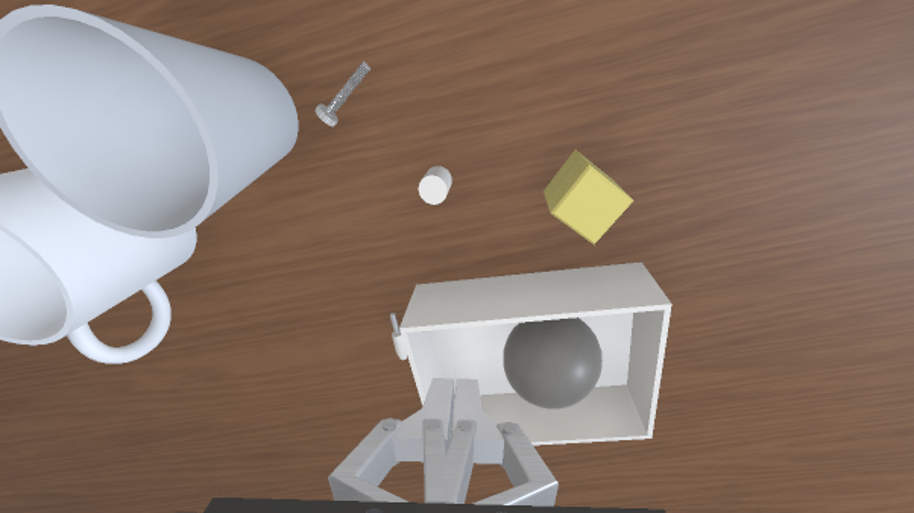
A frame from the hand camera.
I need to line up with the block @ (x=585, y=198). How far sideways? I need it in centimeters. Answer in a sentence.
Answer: With respect to the gripper tips, the lateral displacement of the block @ (x=585, y=198) is 6.3 centimeters right.
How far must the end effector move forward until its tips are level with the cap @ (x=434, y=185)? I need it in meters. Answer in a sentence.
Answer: Along the gripper's pointing direction, the cap @ (x=434, y=185) lies ahead of the fingertips by 0.101 meters.
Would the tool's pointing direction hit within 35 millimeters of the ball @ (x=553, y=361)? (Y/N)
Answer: N
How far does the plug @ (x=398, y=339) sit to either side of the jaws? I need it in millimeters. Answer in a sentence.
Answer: Taken left-right from the claw, the plug @ (x=398, y=339) is located 55 millimeters left.
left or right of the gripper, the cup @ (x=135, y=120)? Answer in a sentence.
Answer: To center on the cup @ (x=135, y=120), the arm must translate left.
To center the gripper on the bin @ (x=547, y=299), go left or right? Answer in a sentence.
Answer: Relative to the gripper, the bin @ (x=547, y=299) is on the right.
